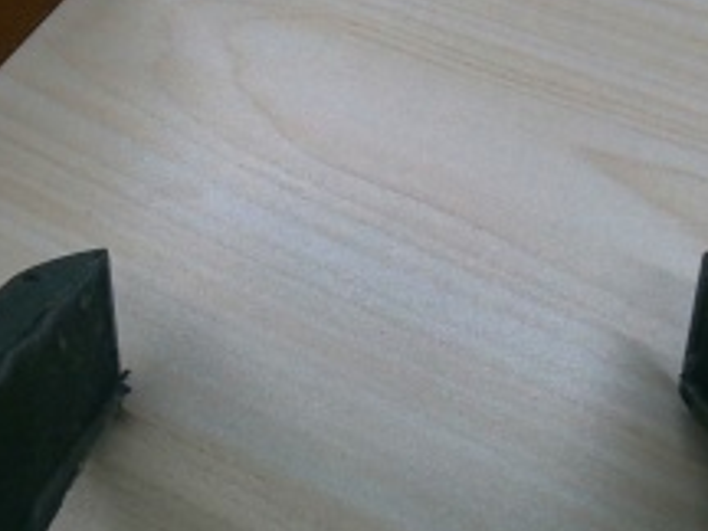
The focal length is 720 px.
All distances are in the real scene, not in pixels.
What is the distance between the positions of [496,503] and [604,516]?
0.046 ft

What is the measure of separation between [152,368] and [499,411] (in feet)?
0.165

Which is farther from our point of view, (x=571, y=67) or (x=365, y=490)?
(x=571, y=67)

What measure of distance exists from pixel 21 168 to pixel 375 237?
62 mm

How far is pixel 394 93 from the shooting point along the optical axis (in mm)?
128

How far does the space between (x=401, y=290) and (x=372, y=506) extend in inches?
1.27

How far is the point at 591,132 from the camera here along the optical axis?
12.4 centimetres

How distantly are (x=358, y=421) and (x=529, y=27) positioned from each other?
0.273ft

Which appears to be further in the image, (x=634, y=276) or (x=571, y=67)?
(x=571, y=67)

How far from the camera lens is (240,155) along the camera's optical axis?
4.80 inches

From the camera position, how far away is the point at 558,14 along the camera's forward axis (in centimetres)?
13.8

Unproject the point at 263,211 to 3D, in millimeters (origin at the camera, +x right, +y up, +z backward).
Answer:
(-15, 9, -117)

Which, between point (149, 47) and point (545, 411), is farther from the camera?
point (149, 47)

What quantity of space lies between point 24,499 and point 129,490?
0.031 metres

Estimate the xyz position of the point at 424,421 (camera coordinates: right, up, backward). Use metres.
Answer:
(0.010, -0.021, -0.099)

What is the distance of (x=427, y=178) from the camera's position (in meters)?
0.120

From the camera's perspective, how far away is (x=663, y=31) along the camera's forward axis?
0.136m

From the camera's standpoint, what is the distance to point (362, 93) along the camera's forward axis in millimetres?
128

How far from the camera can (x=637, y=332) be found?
10.6cm

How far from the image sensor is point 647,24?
0.448 feet

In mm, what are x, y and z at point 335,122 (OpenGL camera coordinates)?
(-3, 25, -125)
